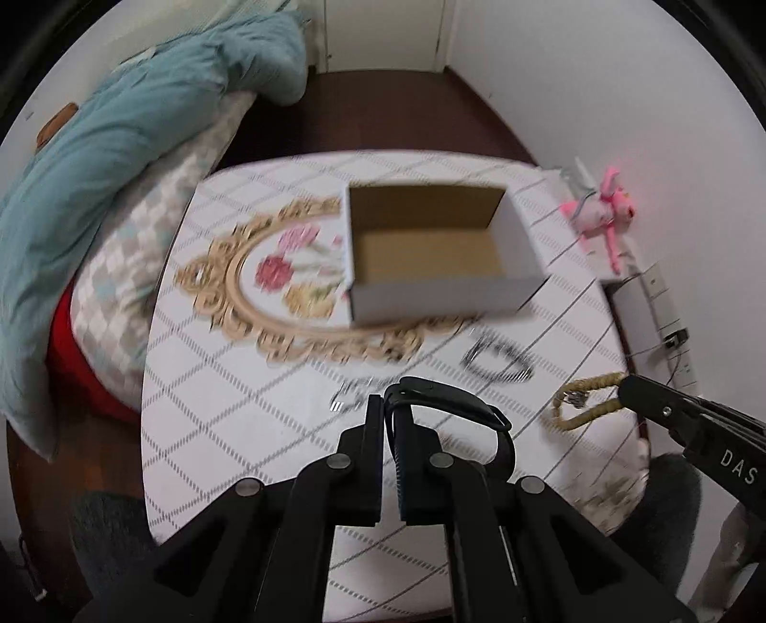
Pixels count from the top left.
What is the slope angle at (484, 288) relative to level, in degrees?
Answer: 90
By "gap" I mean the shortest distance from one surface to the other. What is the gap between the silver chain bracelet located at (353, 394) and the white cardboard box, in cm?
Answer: 4.8
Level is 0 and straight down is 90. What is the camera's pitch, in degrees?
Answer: 64
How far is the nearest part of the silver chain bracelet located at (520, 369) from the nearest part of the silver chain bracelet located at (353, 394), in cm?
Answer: 6.1
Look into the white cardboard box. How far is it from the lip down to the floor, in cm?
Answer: 6.3
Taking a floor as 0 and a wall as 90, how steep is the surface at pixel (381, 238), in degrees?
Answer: 5
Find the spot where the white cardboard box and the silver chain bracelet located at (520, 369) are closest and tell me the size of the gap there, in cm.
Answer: 1.8
